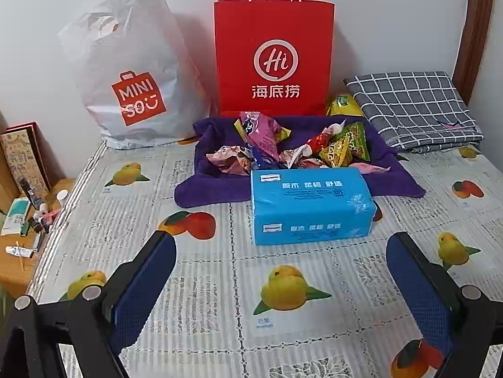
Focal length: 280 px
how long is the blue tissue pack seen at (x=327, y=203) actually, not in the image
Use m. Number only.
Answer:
0.152
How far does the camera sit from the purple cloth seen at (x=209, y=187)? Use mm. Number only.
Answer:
393
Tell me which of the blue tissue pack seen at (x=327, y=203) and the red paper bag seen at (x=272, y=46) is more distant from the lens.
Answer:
red paper bag
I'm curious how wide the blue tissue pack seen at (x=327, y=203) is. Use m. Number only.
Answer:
0.096
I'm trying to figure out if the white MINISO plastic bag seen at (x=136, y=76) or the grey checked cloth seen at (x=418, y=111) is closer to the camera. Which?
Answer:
white MINISO plastic bag
